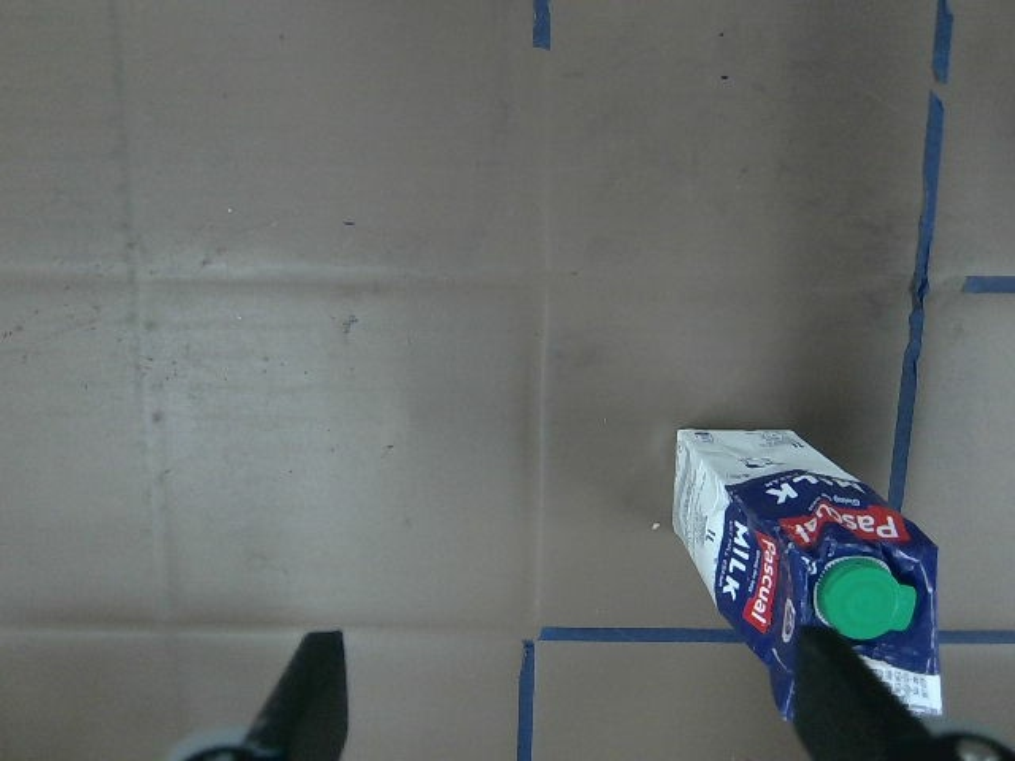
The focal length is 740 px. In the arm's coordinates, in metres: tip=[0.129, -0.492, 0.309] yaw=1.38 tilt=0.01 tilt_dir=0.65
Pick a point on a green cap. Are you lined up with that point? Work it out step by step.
Green cap: at (861, 601)
Where the gripper would land: (531, 422)
Error right in the image ≈ 0.123 m
Error up in the image ≈ -0.043 m
Image right, in the arm's axes = (cos(yaw), sin(yaw)) = (cos(1.38), sin(1.38)) = (0.190, 0.982)
Image up, in the arm's axes = (-sin(yaw), cos(yaw)) = (-0.982, 0.190)
Move = error right × image right + error up × image up = 0.123 × (0.190, 0.982) + (-0.043) × (-0.982, 0.190) = (0.066, 0.113) m
New position = tip + move = (0.129, -0.492) + (0.066, 0.113) = (0.195, -0.379) m
Distance to move = √(0.066² + 0.113²) = 0.131 m
Lined up (within 0.02 m)? 0.131 ≥ 0.02, so no
